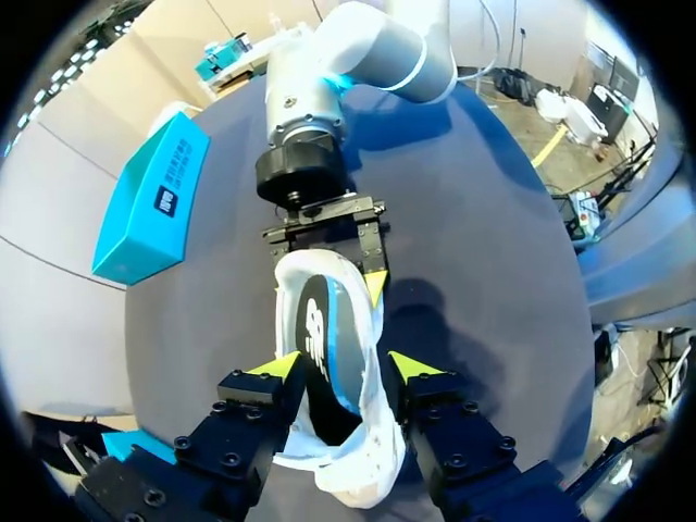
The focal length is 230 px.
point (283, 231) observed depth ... 0.24m
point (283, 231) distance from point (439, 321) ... 0.20m
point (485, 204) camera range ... 0.26m
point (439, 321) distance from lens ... 0.23m
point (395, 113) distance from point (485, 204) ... 0.23m
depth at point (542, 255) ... 0.22m
